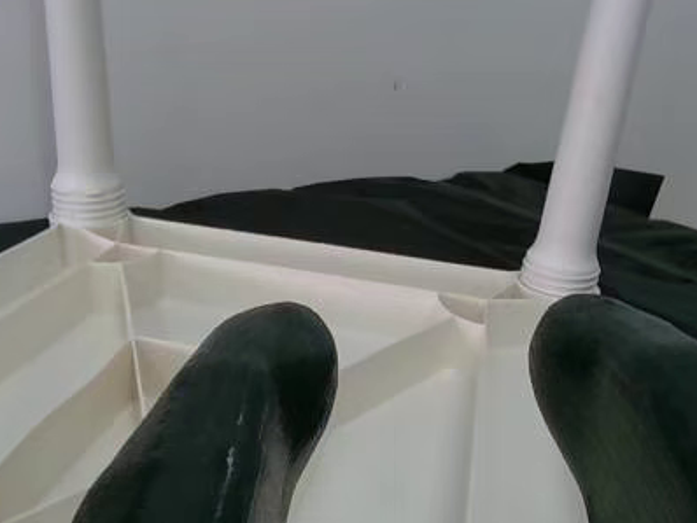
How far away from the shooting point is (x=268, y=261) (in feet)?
1.506

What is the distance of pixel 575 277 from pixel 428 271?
0.330 feet

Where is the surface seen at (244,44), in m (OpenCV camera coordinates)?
(-0.084, -0.179, 0.594)

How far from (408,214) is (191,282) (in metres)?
0.266

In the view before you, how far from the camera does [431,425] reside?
307mm

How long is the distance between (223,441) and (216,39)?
55.4cm

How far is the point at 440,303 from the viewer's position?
0.407 m

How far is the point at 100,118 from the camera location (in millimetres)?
535

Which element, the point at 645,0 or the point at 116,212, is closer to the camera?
the point at 645,0

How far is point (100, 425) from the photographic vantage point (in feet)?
0.949

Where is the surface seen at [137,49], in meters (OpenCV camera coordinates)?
(-0.155, -0.158, 0.539)

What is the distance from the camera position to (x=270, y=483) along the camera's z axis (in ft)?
0.227

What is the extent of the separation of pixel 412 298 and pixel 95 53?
29.5 centimetres

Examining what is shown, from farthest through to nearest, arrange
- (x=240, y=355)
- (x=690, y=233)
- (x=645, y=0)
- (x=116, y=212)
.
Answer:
1. (x=690, y=233)
2. (x=116, y=212)
3. (x=645, y=0)
4. (x=240, y=355)

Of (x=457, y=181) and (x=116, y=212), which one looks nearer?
(x=116, y=212)

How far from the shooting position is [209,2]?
0.563m

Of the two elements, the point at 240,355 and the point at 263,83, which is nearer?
the point at 240,355

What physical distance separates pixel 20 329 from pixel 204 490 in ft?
1.086

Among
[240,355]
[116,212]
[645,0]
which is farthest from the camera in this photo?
[116,212]

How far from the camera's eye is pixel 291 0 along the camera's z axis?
0.607 m

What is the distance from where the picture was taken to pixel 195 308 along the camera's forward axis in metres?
0.415

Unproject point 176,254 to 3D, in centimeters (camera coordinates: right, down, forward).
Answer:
(-10.6, -0.5, 45.2)

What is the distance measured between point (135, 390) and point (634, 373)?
0.277m
